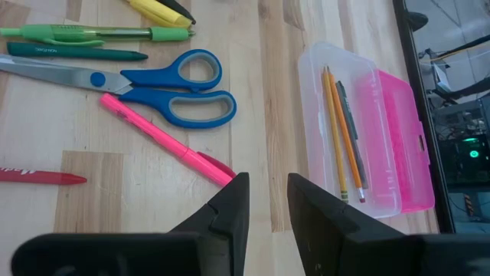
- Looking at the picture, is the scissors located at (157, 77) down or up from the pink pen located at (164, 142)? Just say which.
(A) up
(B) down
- A
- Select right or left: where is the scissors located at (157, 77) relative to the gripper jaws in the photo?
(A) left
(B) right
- A
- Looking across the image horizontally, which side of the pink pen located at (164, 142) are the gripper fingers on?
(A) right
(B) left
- A
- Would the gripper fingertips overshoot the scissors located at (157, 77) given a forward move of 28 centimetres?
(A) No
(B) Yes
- B
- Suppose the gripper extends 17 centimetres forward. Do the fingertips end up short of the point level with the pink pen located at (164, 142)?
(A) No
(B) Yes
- A
